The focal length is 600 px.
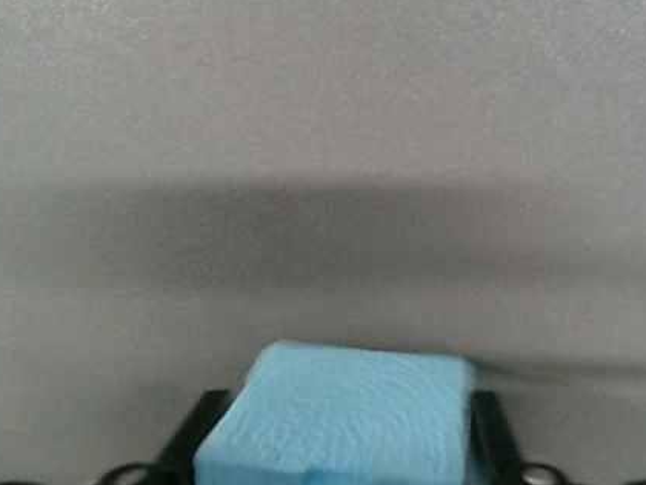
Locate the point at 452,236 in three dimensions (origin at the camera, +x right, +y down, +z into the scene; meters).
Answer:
(0.036, -0.002, 0.164)

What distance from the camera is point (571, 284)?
159mm

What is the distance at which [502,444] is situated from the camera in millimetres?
128

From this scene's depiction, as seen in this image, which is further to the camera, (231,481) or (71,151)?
(71,151)

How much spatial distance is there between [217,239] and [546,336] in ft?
0.326

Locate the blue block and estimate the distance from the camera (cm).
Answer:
[337, 462], 12.7 cm

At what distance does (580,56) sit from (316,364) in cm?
10.5

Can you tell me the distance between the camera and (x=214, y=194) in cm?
17.7

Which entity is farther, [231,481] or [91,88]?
[91,88]

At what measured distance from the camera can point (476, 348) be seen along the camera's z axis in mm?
170

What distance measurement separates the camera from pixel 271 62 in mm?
164

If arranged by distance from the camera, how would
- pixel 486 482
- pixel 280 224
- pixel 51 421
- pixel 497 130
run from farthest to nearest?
pixel 51 421 > pixel 280 224 > pixel 497 130 > pixel 486 482

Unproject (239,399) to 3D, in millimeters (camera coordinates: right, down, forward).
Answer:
(-19, 37, 144)

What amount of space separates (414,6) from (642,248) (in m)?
0.088

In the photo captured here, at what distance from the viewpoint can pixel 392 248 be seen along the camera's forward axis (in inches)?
6.63

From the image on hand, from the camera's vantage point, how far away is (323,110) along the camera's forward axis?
0.538 feet

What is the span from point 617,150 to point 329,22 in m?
0.083

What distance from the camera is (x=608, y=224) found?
0.153m
